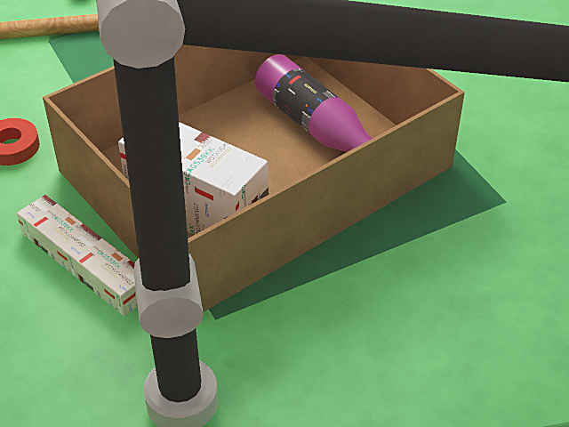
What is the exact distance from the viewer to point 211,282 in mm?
1064

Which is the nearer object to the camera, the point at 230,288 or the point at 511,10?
the point at 230,288

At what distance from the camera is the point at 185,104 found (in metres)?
1.315

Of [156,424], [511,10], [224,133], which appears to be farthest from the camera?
[511,10]

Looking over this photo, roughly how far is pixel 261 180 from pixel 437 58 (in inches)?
16.99

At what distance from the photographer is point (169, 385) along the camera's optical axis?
94.7cm

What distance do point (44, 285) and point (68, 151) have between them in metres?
0.166

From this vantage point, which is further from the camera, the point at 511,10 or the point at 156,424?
the point at 511,10

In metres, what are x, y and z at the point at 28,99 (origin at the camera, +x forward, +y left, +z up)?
(1.348, 0.350, 0.157)

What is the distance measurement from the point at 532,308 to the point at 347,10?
528 mm

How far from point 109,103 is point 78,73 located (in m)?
0.185

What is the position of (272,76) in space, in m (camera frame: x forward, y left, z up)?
(1.293, 0.016, 0.181)

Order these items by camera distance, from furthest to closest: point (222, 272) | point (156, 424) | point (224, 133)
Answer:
point (224, 133), point (222, 272), point (156, 424)

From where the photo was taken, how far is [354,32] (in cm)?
68.7

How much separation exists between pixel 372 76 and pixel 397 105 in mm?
55

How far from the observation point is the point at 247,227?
41.24 inches

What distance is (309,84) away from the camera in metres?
1.268

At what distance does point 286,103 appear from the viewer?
127.7 cm

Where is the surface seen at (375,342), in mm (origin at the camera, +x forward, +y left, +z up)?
(1060, -98, -138)

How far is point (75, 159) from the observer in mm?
1168

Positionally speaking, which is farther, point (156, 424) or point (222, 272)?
point (222, 272)

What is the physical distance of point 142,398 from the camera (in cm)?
101.0

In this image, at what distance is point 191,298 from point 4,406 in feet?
0.939
